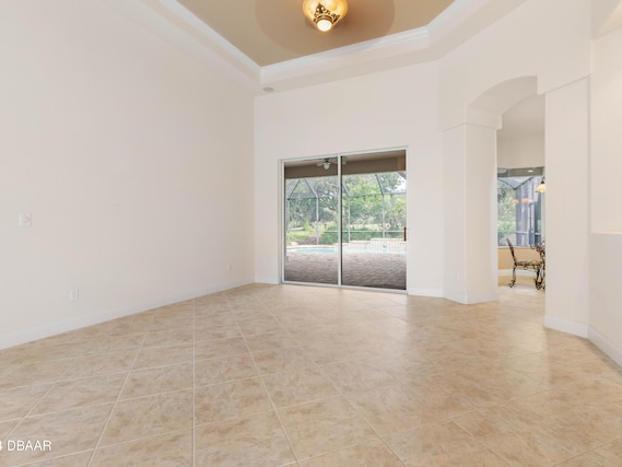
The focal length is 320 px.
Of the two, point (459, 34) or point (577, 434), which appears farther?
point (459, 34)

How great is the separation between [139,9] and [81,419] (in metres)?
4.39

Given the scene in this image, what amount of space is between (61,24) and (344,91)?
401cm

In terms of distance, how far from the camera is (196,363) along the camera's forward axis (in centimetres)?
267

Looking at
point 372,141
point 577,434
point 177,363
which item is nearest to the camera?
point 577,434

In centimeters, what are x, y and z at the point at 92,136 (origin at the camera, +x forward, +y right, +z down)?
(366, -247, -110)

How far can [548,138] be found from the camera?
3.50m

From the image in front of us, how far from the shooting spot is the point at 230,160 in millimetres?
5821

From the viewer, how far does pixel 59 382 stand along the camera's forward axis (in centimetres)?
234

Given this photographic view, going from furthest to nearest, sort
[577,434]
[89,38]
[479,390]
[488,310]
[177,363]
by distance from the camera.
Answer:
[488,310] → [89,38] → [177,363] → [479,390] → [577,434]

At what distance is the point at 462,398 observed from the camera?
6.82 feet

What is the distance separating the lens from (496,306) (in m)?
4.48

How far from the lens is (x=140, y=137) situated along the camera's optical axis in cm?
421

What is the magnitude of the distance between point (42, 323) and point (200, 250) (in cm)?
223

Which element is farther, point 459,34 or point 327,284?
point 327,284

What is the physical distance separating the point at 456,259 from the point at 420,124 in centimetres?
223

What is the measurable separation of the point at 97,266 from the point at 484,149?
17.7 feet

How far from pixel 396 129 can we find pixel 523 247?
4944mm

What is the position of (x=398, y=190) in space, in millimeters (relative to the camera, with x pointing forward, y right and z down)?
(5749, 1570, -763)

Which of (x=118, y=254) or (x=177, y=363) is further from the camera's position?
(x=118, y=254)

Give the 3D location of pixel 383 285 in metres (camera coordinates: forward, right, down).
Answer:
(5.90, 1.33, 0.96)

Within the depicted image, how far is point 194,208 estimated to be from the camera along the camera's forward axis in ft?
16.5

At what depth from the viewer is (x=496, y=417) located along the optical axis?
1873mm
